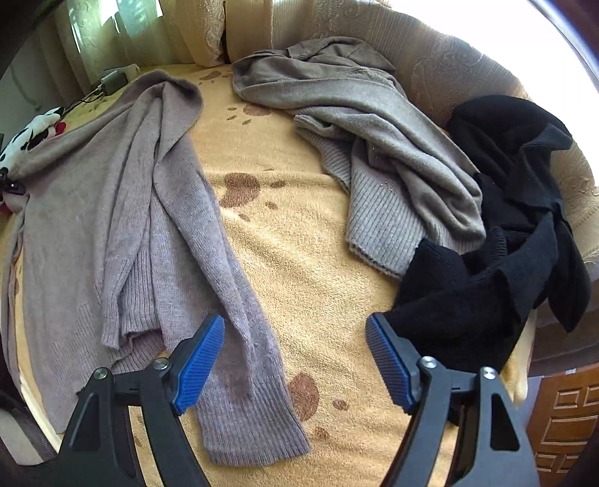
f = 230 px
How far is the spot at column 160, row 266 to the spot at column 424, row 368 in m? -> 0.182
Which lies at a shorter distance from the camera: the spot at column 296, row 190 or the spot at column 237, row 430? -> spot at column 237, row 430
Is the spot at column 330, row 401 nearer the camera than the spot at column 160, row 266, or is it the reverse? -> spot at column 330, row 401
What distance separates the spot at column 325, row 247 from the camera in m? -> 0.178
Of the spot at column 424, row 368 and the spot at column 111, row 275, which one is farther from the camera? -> spot at column 111, row 275
